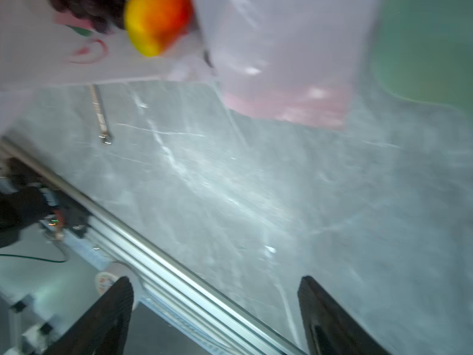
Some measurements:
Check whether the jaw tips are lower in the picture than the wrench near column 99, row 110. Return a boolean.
true

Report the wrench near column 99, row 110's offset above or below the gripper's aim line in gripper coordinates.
up: 0.03 meters

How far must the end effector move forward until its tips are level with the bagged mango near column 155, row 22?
about 0.16 meters

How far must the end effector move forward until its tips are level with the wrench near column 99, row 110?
about 0.24 meters

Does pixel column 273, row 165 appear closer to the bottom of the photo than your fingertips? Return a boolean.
false

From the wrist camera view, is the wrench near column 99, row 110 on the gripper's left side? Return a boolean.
true

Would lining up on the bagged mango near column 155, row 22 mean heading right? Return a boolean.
false

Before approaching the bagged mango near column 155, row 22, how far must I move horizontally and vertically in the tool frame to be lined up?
left: 0.05 meters / up: 0.12 meters

